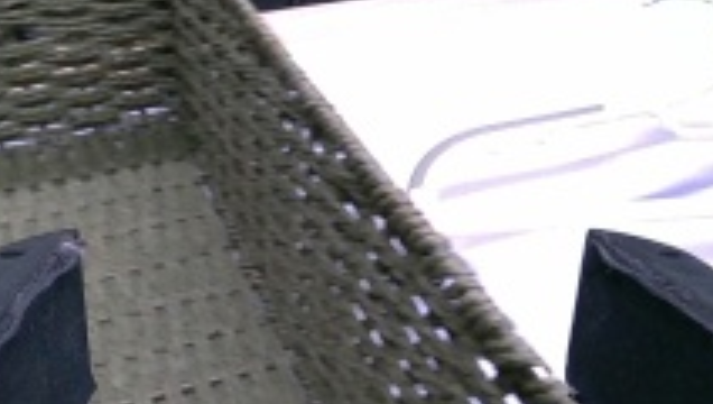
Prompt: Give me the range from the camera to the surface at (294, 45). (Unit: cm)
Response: 51.4

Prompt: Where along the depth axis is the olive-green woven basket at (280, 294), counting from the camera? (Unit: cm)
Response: 28.7

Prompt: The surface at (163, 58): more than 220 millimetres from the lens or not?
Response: Yes.

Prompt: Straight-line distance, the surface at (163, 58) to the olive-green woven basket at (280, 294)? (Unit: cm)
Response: 16.6

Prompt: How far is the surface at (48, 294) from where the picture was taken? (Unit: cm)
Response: 9.0

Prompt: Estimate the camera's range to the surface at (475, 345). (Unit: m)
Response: 0.165

